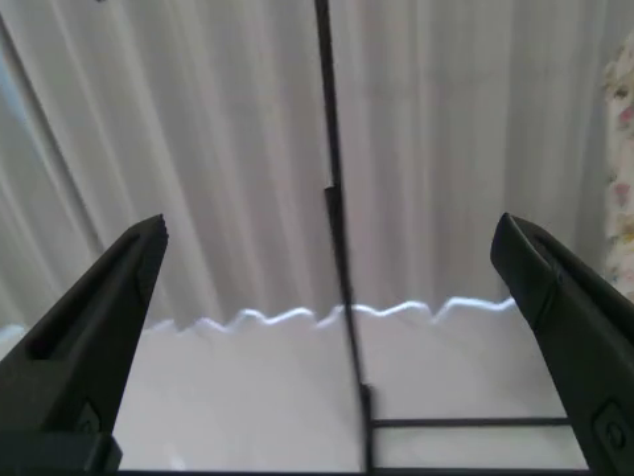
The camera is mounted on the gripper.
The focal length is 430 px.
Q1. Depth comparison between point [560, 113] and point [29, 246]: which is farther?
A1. point [29, 246]

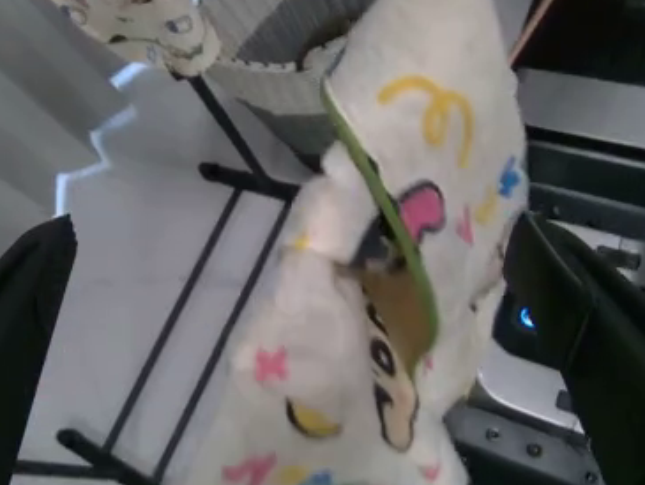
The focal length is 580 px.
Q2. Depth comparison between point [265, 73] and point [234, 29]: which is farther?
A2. point [234, 29]

